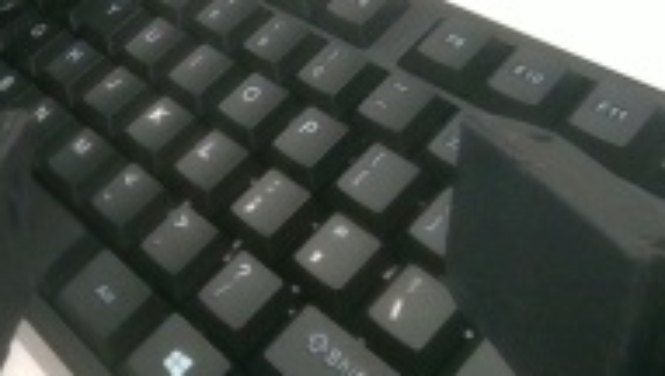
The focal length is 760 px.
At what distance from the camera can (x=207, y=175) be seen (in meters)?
0.17

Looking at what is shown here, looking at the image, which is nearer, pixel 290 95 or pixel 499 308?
pixel 499 308

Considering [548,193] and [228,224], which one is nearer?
[548,193]

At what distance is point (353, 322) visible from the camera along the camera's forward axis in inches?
6.10

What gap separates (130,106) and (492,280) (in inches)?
4.75

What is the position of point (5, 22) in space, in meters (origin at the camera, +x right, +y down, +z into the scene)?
(-0.099, -0.050, 0.213)

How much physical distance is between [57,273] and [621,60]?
15.0cm

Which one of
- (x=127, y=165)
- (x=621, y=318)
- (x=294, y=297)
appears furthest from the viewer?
(x=127, y=165)

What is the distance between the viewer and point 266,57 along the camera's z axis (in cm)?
19.1

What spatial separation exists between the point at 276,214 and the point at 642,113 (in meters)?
0.08

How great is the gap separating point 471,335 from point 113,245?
0.259ft

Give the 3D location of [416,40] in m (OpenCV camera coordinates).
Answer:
(0.020, -0.037, 0.193)

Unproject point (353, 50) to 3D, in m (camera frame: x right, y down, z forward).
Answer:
(0.005, -0.034, 0.188)

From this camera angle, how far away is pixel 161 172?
179 millimetres

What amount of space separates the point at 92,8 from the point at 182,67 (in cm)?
4.3

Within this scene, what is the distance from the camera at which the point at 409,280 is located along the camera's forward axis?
15.4 centimetres

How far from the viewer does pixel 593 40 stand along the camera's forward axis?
8.43 inches

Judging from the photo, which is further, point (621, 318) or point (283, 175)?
point (283, 175)

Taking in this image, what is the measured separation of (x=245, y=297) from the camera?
155mm

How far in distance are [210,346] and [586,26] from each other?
0.14m

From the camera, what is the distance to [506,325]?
0.307 ft

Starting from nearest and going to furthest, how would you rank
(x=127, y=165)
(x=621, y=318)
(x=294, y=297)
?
(x=621, y=318)
(x=294, y=297)
(x=127, y=165)

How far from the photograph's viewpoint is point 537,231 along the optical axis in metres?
0.09
